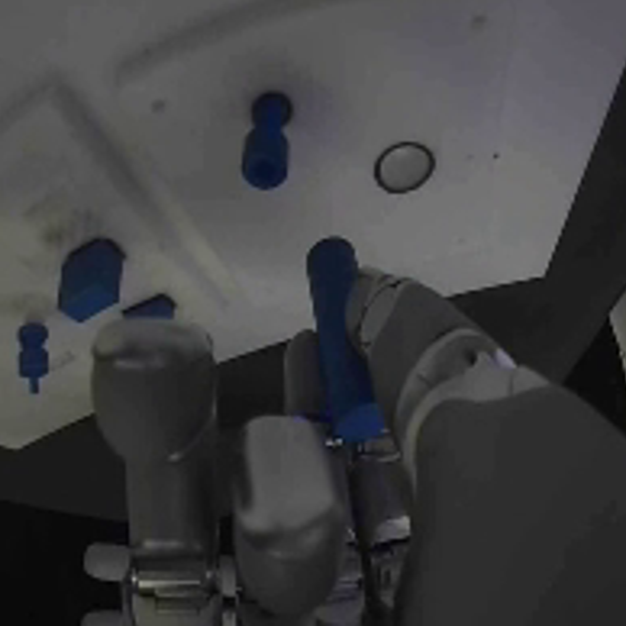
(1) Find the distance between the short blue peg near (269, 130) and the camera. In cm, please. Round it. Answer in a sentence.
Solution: In camera coordinates, the short blue peg near (269, 130) has a depth of 13 cm.
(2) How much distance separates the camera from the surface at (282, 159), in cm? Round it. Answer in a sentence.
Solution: The z-distance from the camera to the surface at (282, 159) is 13 cm.
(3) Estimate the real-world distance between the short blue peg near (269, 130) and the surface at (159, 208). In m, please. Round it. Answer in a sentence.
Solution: Between the short blue peg near (269, 130) and the surface at (159, 208), the distance is 0.06 m.
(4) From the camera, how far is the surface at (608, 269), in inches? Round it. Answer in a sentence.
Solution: The surface at (608, 269) lies at roughly 10 in from the camera.
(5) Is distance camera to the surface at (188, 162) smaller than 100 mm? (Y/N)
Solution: N
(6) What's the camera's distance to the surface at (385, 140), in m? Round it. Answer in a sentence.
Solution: In this image, the depth of the surface at (385, 140) is roughly 0.15 m.
